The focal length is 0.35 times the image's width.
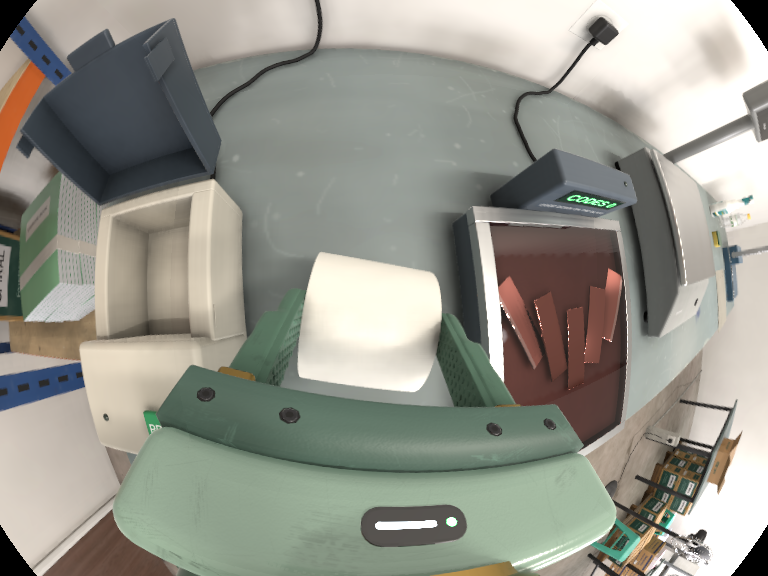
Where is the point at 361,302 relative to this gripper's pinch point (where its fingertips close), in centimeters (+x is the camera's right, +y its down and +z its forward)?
(-0.5, -0.9, -1.0)

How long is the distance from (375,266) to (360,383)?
7.1 cm

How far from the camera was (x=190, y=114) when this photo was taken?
0.114m

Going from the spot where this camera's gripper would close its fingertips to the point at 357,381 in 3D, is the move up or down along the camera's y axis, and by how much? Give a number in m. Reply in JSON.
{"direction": "down", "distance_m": 0.039}

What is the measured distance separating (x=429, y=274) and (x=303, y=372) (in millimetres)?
98

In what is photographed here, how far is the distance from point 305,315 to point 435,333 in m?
0.070

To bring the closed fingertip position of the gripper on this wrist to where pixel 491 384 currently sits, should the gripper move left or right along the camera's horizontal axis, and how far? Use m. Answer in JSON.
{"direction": "right", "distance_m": 0.049}

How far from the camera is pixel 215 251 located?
0.172 meters

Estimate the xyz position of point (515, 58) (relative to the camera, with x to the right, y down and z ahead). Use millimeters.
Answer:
(213, -373, 293)

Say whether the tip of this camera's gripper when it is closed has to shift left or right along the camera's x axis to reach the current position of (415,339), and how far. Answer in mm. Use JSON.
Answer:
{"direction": "right", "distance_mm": 24}

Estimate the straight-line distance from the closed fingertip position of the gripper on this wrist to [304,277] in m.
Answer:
0.117

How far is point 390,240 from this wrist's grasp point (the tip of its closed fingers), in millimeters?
126

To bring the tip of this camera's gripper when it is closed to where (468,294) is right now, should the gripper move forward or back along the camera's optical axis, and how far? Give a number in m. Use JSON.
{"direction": "forward", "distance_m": 0.097}

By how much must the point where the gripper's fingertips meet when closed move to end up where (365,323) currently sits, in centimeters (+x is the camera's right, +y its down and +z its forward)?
(-0.3, 0.2, -1.2)

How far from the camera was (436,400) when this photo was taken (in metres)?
0.256

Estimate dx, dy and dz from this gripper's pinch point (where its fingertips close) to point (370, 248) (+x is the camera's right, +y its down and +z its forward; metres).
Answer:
(-0.006, -0.054, 0.105)

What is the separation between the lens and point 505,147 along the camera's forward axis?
11.74 inches

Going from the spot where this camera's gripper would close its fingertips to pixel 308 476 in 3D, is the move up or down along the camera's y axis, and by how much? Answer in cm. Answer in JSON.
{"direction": "down", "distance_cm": 1.8}

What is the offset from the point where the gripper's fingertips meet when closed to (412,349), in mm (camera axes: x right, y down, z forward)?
(22, 17, -9)

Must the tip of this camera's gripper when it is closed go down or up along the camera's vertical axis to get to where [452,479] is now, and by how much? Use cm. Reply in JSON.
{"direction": "down", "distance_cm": 2.2}
